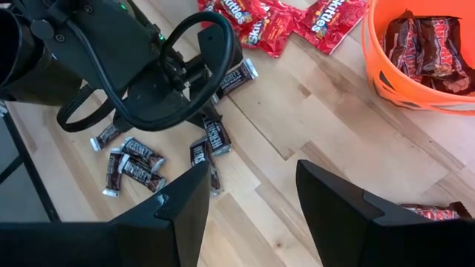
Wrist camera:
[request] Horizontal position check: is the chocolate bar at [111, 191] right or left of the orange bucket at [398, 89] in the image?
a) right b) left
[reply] b) left
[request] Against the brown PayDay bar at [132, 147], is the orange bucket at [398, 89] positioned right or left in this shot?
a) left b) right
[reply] b) right
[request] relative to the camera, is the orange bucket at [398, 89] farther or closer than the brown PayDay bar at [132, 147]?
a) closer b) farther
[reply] a) closer
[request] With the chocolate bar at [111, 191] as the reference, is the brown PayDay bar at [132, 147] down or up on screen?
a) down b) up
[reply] b) up
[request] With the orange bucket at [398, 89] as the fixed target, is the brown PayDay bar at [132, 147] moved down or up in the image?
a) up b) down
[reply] a) up
